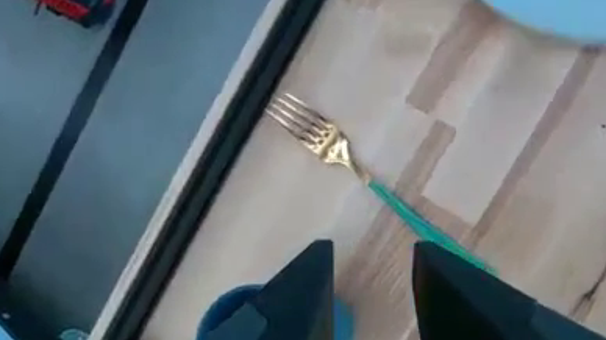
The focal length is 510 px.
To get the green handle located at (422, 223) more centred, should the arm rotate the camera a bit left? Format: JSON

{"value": "no"}

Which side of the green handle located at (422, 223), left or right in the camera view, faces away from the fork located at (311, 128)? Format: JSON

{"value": "right"}

